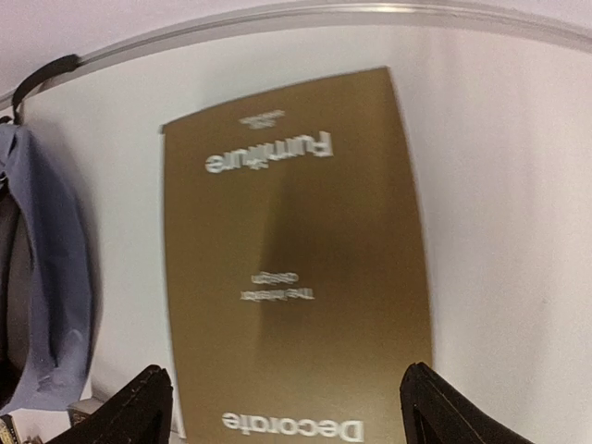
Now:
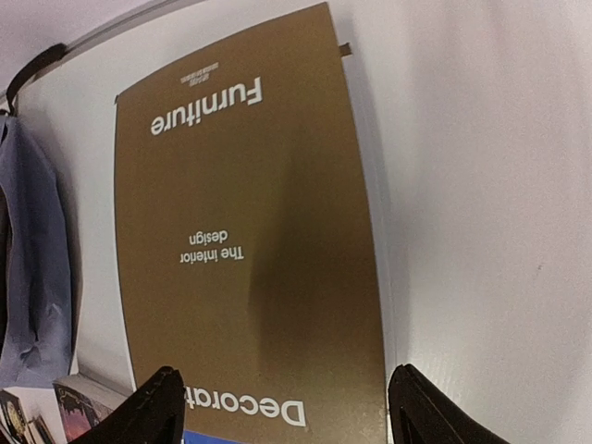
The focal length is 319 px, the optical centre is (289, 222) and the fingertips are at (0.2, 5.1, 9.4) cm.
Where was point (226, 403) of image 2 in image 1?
[284, 427]
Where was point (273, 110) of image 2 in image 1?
[342, 165]
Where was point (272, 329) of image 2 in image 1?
[336, 360]
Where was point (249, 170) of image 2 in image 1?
[319, 219]
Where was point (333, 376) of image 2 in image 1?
[392, 396]
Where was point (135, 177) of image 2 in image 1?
[189, 212]
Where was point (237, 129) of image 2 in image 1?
[305, 179]
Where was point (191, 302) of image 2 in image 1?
[253, 336]
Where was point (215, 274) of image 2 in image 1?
[281, 312]
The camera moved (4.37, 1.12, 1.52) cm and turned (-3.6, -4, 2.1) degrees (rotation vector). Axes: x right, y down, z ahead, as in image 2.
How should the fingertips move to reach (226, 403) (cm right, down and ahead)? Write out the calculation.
Match in image 1: (284, 427)
Lens distortion: too large to triangulate
Estimated depth ≈ 14.0 cm
Right of the camera ≈ -3.2 cm
Down from the camera ≈ 9.0 cm
Offset = (right, down, depth) - fingertips = (-3.2, 9.0, 14.0) - (0.2, 5.1, 9.4) = (-3.4, 3.9, 4.6) cm
Between the fingers? no
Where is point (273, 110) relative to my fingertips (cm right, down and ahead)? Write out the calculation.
Match in image 1: (342, 165)
Lens distortion: small
With the camera's turn undone = (342, 165) rotated by (3.6, 4, -2.1) degrees = (364, 141)
Shift in x = 364 - 273 = 91 px
Pixels from centre = 364 - 289 = 75 px
Depth = (focal length · move right - pixels from centre · move ahead) / shift = (319 · 4.37 - 75 · 1.52) / 91 = (1394.03 - 114) / 91 = 1280.03 / 91 = 14.1 cm
Right of the camera ≈ -0.7 cm
Down from the camera ≈ -5.2 cm
Offset = (right, down, depth) - fingertips = (-0.7, -5.2, 14.1) - (0.2, 5.1, 9.4) = (-0.9, -10.3, 4.7) cm
Between the fingers? no
